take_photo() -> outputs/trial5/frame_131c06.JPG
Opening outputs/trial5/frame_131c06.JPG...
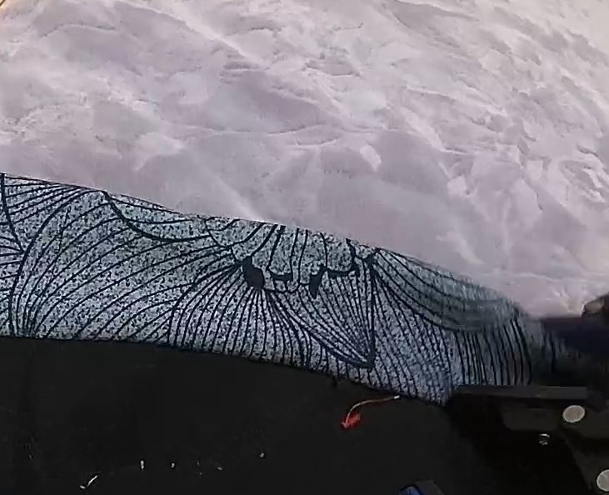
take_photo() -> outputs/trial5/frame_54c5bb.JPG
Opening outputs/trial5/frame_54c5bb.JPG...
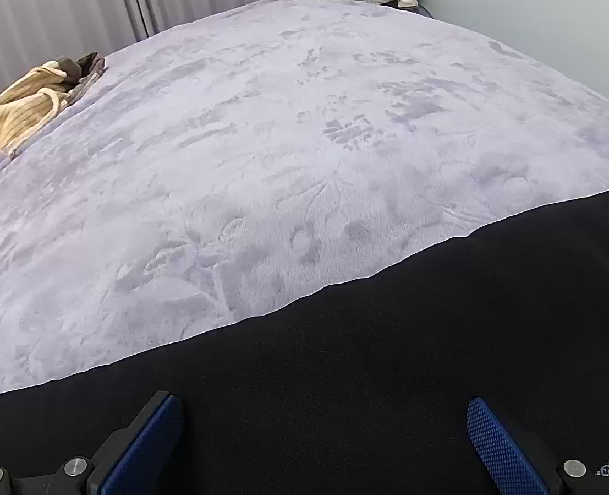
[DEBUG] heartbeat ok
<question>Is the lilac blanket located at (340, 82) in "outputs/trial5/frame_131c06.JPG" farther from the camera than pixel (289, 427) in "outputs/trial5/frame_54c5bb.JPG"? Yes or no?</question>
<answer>Yes</answer>
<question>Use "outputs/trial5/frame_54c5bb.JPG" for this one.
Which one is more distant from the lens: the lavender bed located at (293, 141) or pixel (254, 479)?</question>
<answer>The lavender bed located at (293, 141)</answer>
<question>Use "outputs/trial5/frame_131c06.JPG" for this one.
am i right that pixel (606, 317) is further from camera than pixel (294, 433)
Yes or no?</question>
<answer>Yes</answer>
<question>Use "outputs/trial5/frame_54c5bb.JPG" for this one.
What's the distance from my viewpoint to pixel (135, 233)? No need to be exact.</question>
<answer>19 centimetres</answer>
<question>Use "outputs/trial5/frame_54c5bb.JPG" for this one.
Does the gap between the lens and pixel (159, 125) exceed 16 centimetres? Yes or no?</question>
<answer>Yes</answer>
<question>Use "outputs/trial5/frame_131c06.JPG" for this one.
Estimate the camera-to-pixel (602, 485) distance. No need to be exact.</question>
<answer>11 centimetres</answer>
